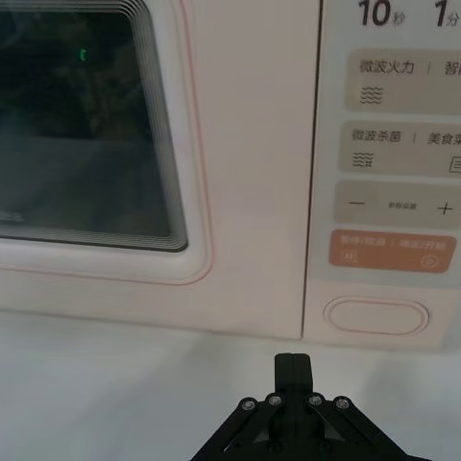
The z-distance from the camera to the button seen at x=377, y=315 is 21.0 cm.
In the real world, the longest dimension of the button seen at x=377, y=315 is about 5.7 cm.
